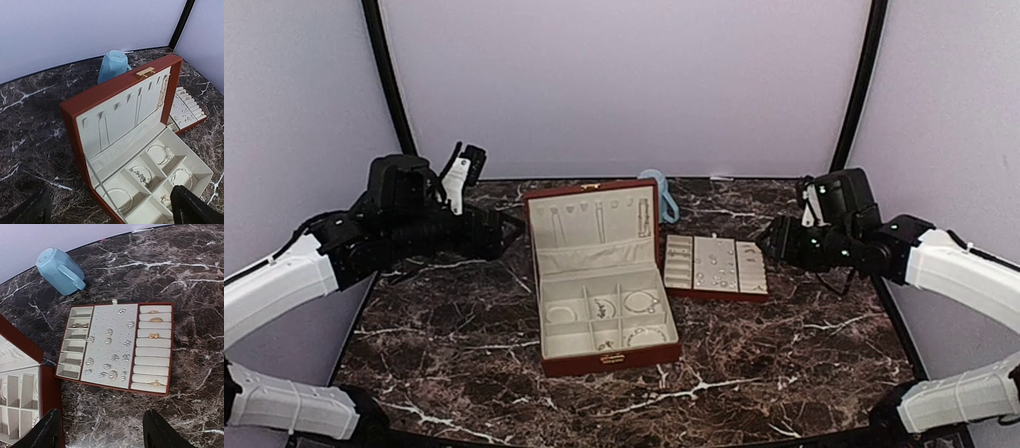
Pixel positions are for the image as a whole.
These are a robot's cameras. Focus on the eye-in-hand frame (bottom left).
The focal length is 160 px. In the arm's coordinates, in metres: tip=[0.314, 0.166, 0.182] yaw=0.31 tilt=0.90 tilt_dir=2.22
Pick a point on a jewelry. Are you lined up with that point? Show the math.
Jewelry: at (115, 357)
Where the gripper would land, going straight down: (142, 404)
Offset right in the picture ≈ -0.039 m
Offset up in the picture ≈ 0.079 m
Picture right, in the arm's axes = (cos(yaw), sin(yaw)) = (cos(0.31), sin(0.31)) = (0.952, 0.305)
Picture up, in the arm's axes = (-sin(yaw), cos(yaw)) = (-0.305, 0.952)
Move = offset right · picture right + offset up · picture up = -0.039 · (0.952, 0.305) + 0.079 · (-0.305, 0.952) = (-0.061, 0.063) m
Target = tip + move = (0.314, 0.166) + (-0.061, 0.063) = (0.253, 0.229) m
Distance to move = √((-0.061)² + 0.063²) = 0.088 m
Lined up (within 0.02 m)? 0.088 ≥ 0.02, so no
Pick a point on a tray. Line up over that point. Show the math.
Tray: at (152, 352)
Where the gripper would land, going straight down: (142, 404)
Offset right in the picture ≈ 0.024 m
Offset up in the picture ≈ 0.081 m
Picture right, in the arm's axes = (cos(yaw), sin(yaw)) = (cos(0.31), sin(0.31)) = (0.952, 0.305)
Picture up, in the arm's axes = (-sin(yaw), cos(yaw)) = (-0.305, 0.952)
Move = offset right · picture right + offset up · picture up = 0.024 · (0.952, 0.305) + 0.081 · (-0.305, 0.952) = (-0.002, 0.084) m
Target = tip + move = (0.314, 0.166) + (-0.002, 0.084) = (0.312, 0.250) m
Distance to move = √((-0.002)² + 0.084²) = 0.084 m
Lined up before moving (within 0.02 m)? 0.084 ≥ 0.02, so no
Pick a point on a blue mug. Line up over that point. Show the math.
Blue mug: at (60, 270)
Where the gripper would land, going straight down: (142, 404)
Offset right in the picture ≈ -0.134 m
Offset up in the picture ≈ 0.262 m
Picture right, in the arm's axes = (cos(yaw), sin(yaw)) = (cos(0.31), sin(0.31)) = (0.952, 0.305)
Picture up, in the arm's axes = (-sin(yaw), cos(yaw)) = (-0.305, 0.952)
Move = offset right · picture right + offset up · picture up = -0.134 · (0.952, 0.305) + 0.262 · (-0.305, 0.952) = (-0.207, 0.209) m
Target = tip + move = (0.314, 0.166) + (-0.207, 0.209) = (0.107, 0.375) m
Distance to move = √((-0.207)² + 0.209²) = 0.294 m
Lined up before moving (within 0.02 m)? 0.294 ≥ 0.02, so no
